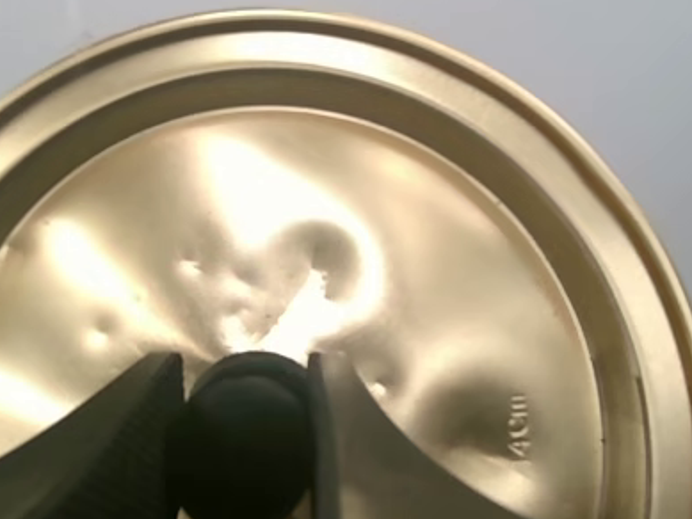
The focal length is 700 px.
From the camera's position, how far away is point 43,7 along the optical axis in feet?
1.353

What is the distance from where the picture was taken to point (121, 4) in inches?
16.38

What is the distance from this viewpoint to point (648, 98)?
0.424 m

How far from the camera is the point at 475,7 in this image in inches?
16.78

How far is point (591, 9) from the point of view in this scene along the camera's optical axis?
0.429 metres

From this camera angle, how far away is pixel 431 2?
426 millimetres

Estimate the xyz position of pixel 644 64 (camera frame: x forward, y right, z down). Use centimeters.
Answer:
(42.6, 18.5, -12.1)

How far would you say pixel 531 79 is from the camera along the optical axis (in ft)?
1.378

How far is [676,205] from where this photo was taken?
0.420 meters

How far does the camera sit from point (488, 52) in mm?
423
